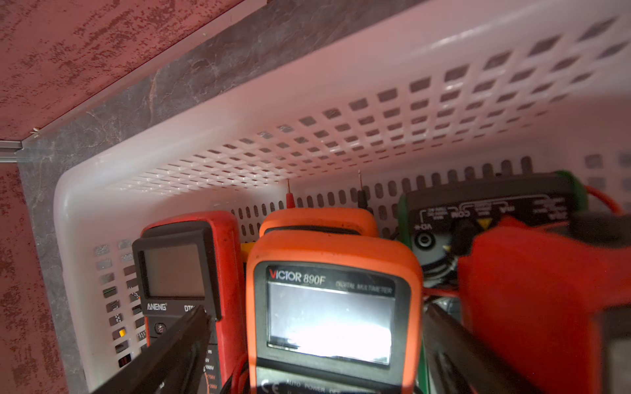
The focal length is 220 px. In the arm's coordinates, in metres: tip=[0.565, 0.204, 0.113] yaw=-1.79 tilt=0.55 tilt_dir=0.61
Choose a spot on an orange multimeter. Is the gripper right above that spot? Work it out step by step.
Orange multimeter: pixel (334, 306)
Spot straight below the gripper: (312, 319)
Gap right in the image ≈ 0.010 m
Gap up in the image ≈ 0.007 m
Image right, in the arm's axes = (cos(yaw), sin(yaw)) = (cos(-1.79), sin(-1.79)) = (-0.217, -0.976)
Image up, in the arm's axes = (-sin(yaw), cos(yaw)) = (0.976, -0.217)
Move = gap right × image right + gap up × image up = 0.010 × (-0.217, -0.976) + 0.007 × (0.976, -0.217) = (0.005, -0.011) m
Target = tip + move = (0.565, 0.204) + (0.005, -0.011) = (0.570, 0.193) m
Distance to move = √(0.005² + (-0.011)²) = 0.012 m
Lined up (within 0.02 m)? 0.012 < 0.02, so yes
